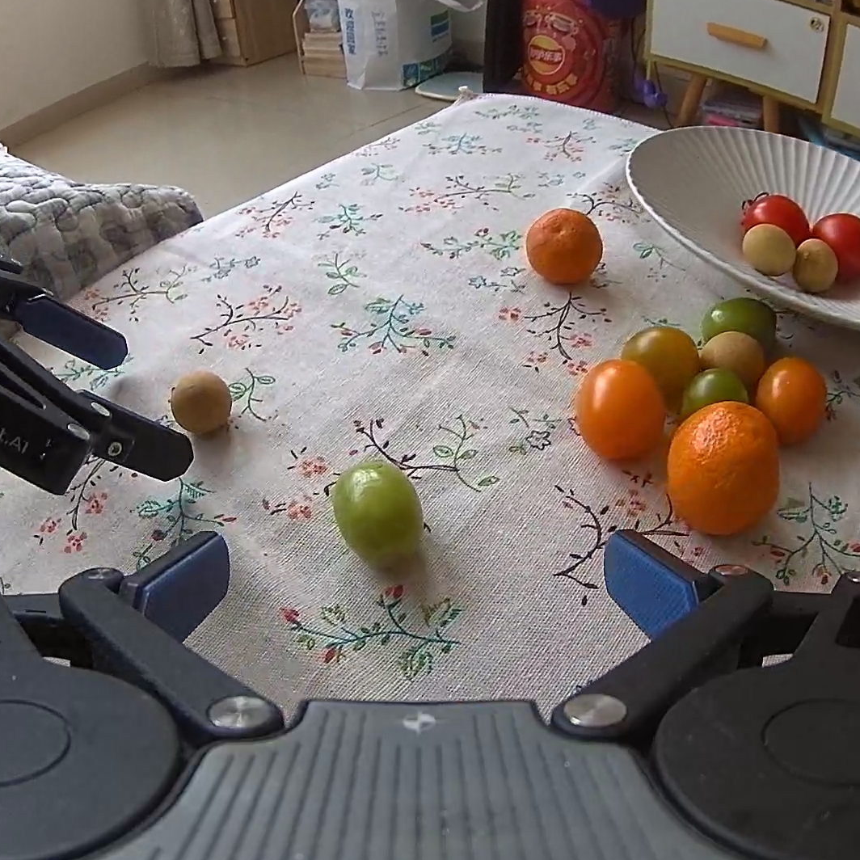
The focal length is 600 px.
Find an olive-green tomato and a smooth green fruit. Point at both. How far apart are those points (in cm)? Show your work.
Olive-green tomato: at (746, 316), depth ≈ 21.9 cm
Smooth green fruit: at (373, 498), depth ≈ 17.4 cm
Gap across the image ≈ 16.1 cm
Depth gap = 21.9 - 17.4 = 4.5 cm
Distance = √(gap across the image² + depth gap²) = √(16.1² + 4.5²) = 16.7 cm
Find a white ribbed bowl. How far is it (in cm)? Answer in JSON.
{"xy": [693, 177], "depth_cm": 30.0}
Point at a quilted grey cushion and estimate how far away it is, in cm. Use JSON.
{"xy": [68, 232], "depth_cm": 30.8}
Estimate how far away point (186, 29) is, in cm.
173.2
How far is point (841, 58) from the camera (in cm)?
73.2
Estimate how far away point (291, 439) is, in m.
0.224
